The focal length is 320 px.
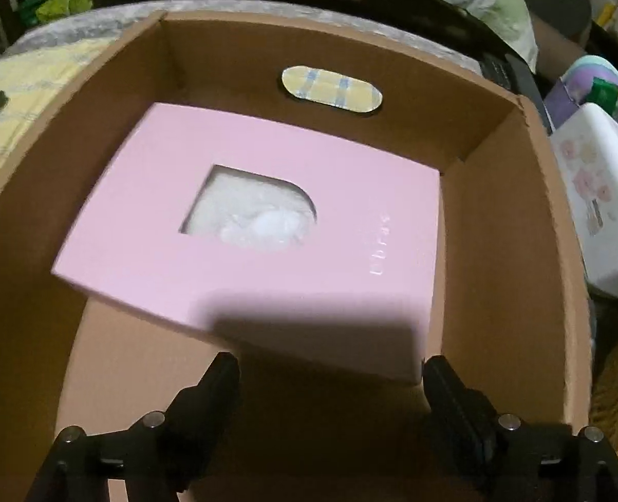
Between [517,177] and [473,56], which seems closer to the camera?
[517,177]

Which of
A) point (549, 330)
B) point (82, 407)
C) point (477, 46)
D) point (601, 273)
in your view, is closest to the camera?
point (549, 330)

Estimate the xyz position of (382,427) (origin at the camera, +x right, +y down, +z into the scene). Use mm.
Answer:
(37, 91, 143)

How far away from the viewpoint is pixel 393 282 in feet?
0.443

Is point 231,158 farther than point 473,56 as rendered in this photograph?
No

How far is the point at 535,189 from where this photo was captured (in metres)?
0.119

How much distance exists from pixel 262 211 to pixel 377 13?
78.8cm

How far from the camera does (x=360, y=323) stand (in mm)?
125

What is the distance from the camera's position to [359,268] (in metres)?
0.136

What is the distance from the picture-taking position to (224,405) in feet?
0.282

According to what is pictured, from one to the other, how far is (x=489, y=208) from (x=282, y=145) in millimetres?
118

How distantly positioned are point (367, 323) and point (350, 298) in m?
0.013

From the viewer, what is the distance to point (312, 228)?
143mm

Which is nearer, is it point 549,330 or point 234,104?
point 549,330

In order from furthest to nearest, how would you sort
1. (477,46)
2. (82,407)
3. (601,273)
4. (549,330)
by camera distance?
(477,46), (601,273), (82,407), (549,330)

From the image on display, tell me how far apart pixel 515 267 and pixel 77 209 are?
0.214 metres

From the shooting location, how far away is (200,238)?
12.9cm

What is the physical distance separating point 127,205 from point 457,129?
7.46 inches

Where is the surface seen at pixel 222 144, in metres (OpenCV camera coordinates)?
(-0.047, -0.057, 0.160)

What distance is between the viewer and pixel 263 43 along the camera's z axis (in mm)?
151

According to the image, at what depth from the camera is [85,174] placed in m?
0.130

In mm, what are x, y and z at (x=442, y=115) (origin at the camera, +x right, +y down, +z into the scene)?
(78, -83, 166)

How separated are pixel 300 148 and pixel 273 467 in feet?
0.547
